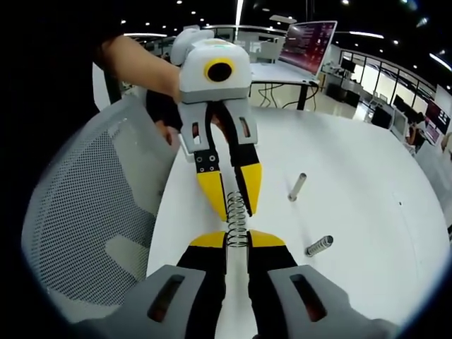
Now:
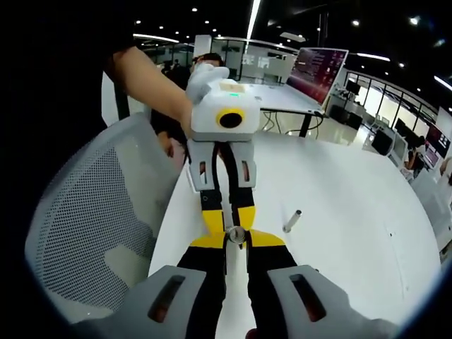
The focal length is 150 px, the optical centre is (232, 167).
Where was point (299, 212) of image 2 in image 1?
[304, 175]
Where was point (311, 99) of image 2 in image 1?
[305, 70]
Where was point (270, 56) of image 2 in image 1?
[261, 40]
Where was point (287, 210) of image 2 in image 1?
[290, 180]
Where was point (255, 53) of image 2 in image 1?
[245, 38]
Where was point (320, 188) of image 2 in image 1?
[324, 157]
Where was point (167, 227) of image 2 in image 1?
[166, 205]
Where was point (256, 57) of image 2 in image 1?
[247, 42]
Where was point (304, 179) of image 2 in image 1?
[305, 148]
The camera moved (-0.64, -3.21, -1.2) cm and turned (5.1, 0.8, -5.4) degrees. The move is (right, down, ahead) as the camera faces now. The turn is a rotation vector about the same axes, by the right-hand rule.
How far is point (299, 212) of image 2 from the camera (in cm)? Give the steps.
Same point in image 1: (304, 175)
Lens distortion: too large to triangulate
Estimated depth ≈ 21.9 cm
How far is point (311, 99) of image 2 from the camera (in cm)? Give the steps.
Same point in image 1: (305, 70)
Lens distortion: too large to triangulate
Estimated depth ≈ 43.0 cm
